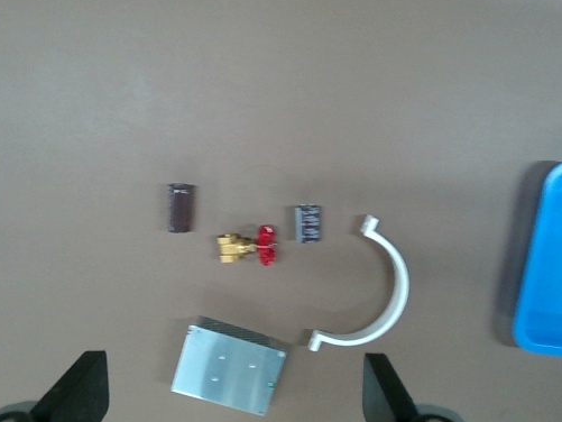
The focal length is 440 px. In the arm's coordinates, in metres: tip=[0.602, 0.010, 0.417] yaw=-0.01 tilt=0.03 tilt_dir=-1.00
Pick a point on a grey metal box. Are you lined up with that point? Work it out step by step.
Grey metal box: pixel (231, 367)
Where the gripper would land: (250, 223)
Offset right in the image: about -0.029 m
Offset up in the image: about -0.186 m
Image right, in the arm's axes = (cos(yaw), sin(yaw)) = (cos(-0.01), sin(-0.01)) = (1.000, -0.010)
Image up, in the arm's axes = (-sin(yaw), cos(yaw)) = (0.010, 1.000)
Move = offset right * image right + offset up * image up = -0.029 * (1.000, -0.010) + (-0.186) * (0.010, 1.000) = (-0.031, -0.186) m
Target = tip + move = (0.602, 0.010) + (-0.031, -0.186) = (0.571, -0.176) m
Length of the move = sqrt((-0.031)^2 + (-0.186)^2) = 0.189 m
Lined up (within 0.02 m)? 0.189 >= 0.02, so no
